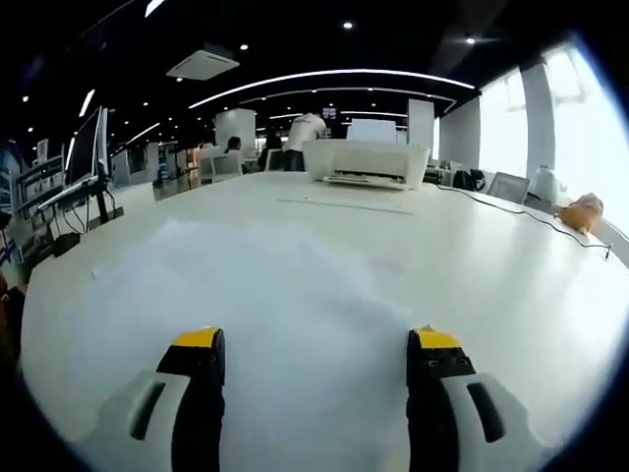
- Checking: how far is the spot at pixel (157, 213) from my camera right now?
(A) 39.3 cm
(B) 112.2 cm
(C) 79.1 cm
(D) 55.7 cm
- A
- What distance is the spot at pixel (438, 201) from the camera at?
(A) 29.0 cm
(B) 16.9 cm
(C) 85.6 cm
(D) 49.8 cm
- D
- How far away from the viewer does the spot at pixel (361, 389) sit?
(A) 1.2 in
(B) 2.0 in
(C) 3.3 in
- C
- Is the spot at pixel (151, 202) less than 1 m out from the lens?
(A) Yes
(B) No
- B
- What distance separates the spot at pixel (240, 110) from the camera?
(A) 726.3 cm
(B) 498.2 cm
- B
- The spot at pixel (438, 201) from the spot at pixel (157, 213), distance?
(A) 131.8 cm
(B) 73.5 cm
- B
